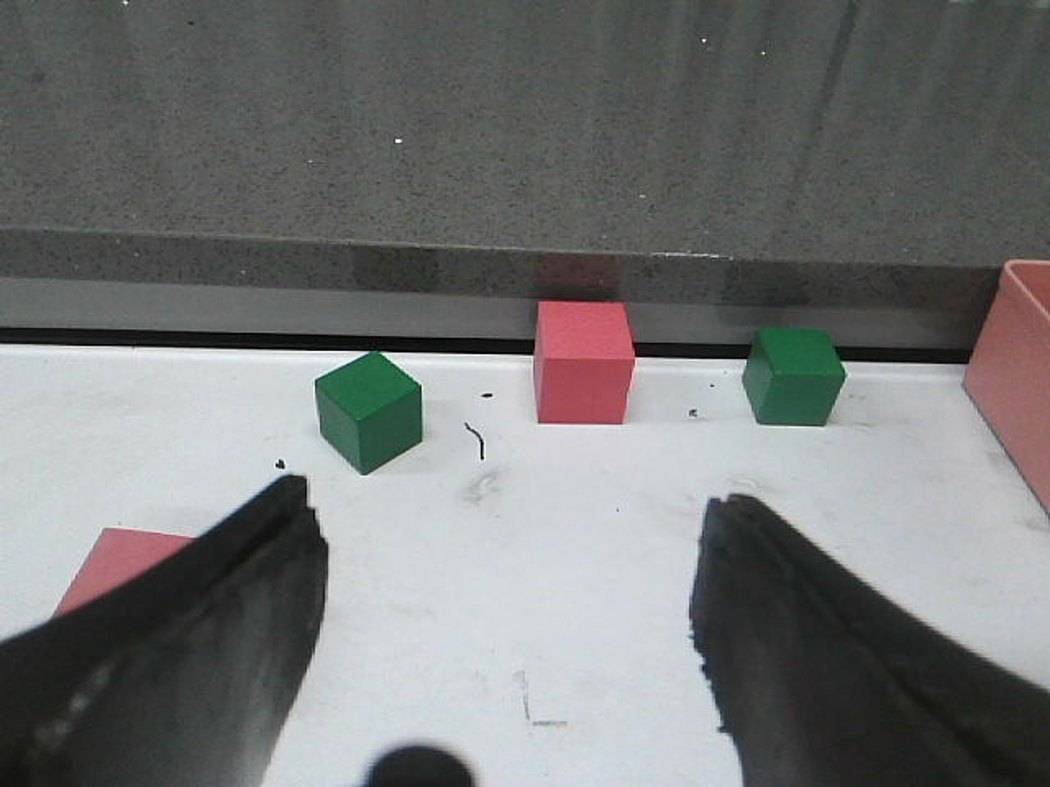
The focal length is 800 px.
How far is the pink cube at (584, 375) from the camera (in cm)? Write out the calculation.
Real size ≈ 8.1 cm
Edges: (584, 302), (584, 422)
Size in the image = 422 - 302 = 120 px
Depth = focal length * real size / size in the image = 800 * 8.1 / 120 = 54.0 cm
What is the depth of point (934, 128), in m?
0.73
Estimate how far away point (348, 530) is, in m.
0.47
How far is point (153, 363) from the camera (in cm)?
56.9
